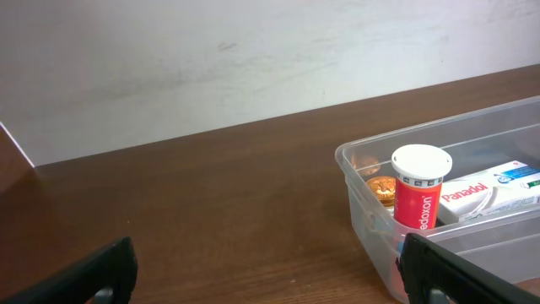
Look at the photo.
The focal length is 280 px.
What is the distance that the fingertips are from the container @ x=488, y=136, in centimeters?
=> Roughly 32.2 cm.
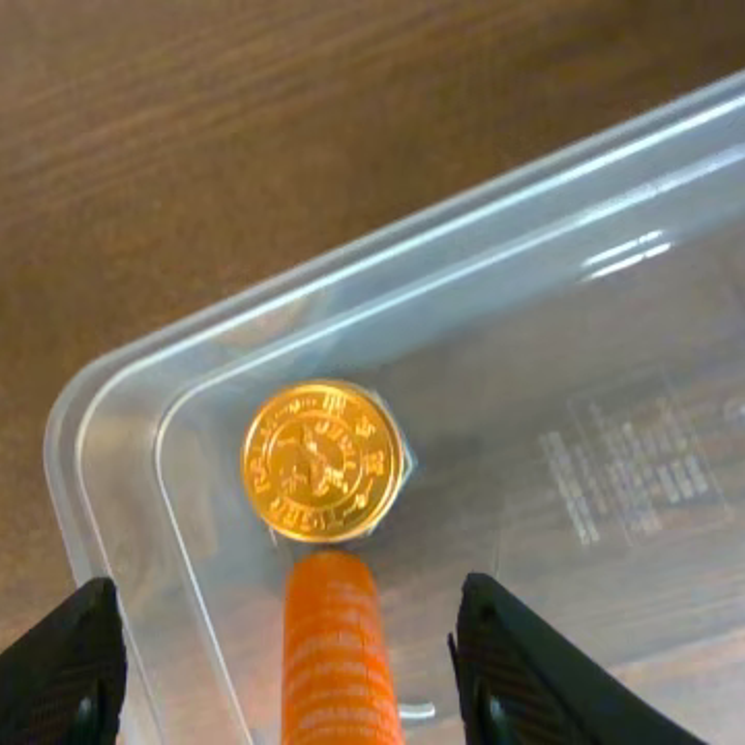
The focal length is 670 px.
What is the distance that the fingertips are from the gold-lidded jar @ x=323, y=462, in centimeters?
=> Roughly 6.7 cm.
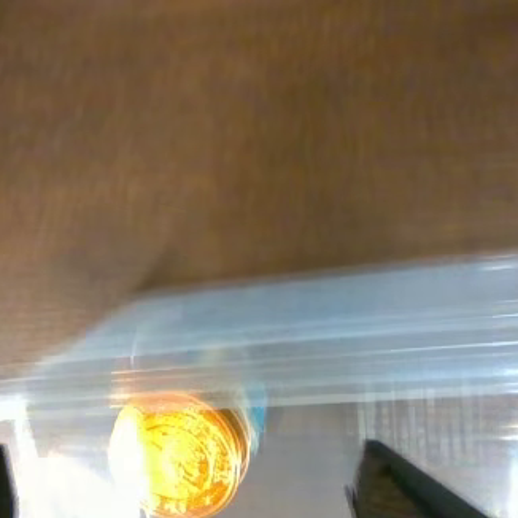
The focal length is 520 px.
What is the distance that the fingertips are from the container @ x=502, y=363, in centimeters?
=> Roughly 13.2 cm.
